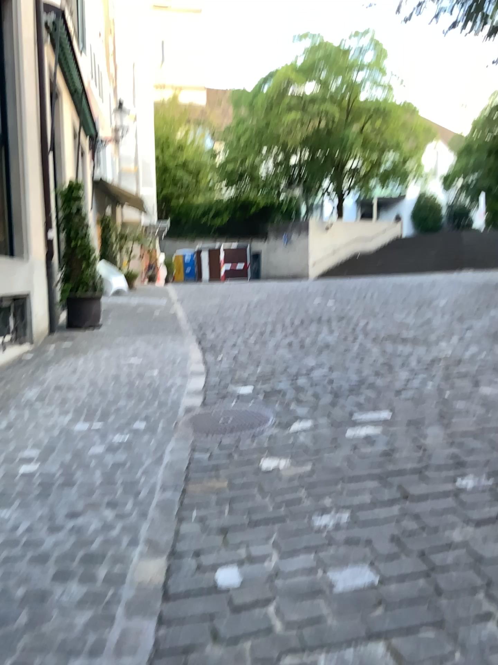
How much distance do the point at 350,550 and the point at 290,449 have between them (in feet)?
4.12

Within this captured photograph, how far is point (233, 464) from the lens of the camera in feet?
11.0

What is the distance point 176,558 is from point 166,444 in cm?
143

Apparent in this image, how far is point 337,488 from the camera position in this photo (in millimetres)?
2959

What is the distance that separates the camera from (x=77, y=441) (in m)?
3.69

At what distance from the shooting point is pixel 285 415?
14.3 feet

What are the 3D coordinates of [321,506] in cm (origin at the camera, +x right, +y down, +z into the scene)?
(37, 91, 276)

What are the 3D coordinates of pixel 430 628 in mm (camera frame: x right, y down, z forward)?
(622, 1033, 1876)

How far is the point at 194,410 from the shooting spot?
4.59 meters

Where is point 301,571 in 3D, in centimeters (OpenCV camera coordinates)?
(21, 98, 220)

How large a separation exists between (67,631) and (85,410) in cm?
260

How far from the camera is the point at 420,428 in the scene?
3824 mm

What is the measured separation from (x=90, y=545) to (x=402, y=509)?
1475 mm

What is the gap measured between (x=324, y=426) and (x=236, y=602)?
212 centimetres

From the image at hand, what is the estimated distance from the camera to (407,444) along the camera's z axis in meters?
3.55

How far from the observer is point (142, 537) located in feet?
8.20

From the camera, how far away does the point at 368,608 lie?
1979mm
